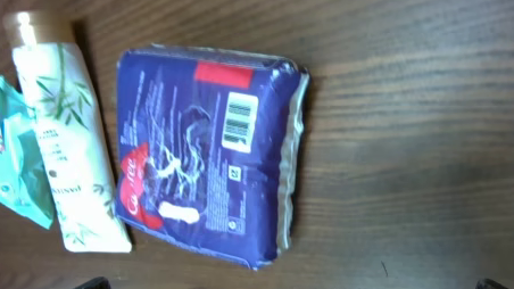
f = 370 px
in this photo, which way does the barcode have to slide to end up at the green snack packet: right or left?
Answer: left
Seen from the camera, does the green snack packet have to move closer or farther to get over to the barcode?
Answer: closer
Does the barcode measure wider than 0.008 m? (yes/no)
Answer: Yes.
